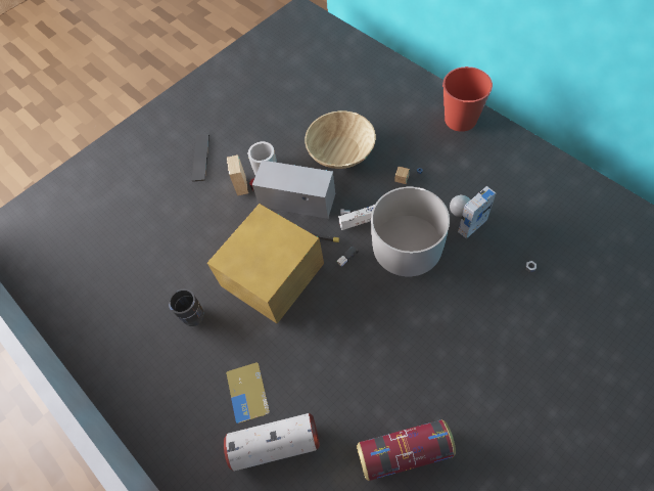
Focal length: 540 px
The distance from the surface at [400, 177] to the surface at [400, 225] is 0.100 metres.
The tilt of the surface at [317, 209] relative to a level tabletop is 90 deg.
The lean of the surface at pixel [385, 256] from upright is 1 deg.
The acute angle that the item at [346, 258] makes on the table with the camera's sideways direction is 44 deg.
